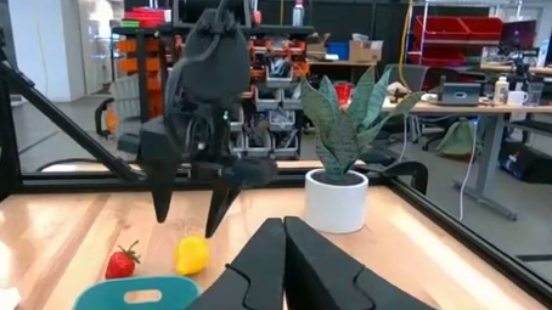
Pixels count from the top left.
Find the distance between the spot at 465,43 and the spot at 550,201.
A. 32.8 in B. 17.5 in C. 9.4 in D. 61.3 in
D
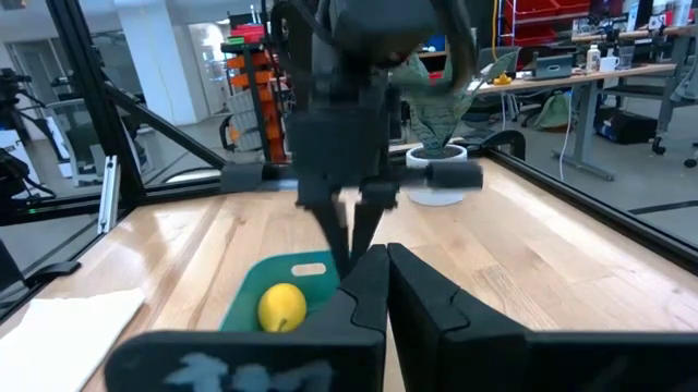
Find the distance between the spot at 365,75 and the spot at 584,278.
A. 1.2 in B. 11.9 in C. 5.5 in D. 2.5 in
B
